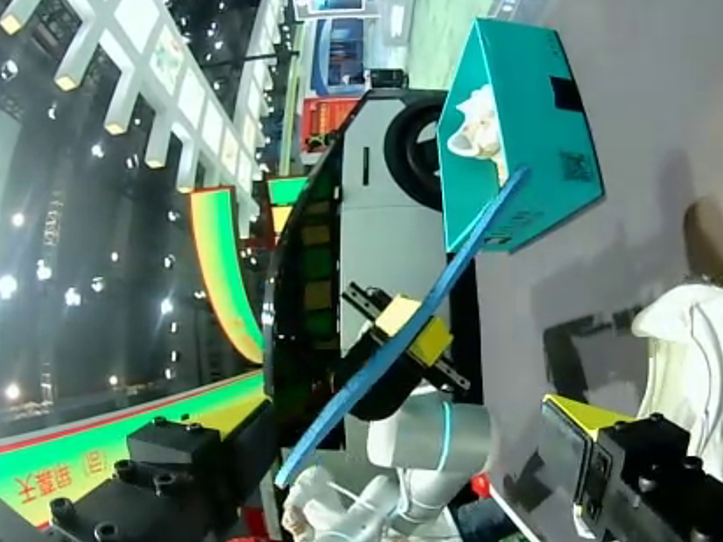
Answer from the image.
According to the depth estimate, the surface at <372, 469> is two hundred fifty-three centimetres from the camera.
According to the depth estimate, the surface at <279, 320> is two hundred eighty-three centimetres from the camera.
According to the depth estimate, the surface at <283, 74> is seven hundred sixty-four centimetres from the camera.
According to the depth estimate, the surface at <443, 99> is three hundred eight centimetres from the camera.
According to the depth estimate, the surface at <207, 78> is six hundred ninety-seven centimetres from the camera.
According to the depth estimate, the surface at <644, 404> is twenty-two centimetres from the camera.
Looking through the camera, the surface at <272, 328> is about two hundred seventy-eight centimetres away.
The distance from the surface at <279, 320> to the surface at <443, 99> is two hundred thirty-eight centimetres.
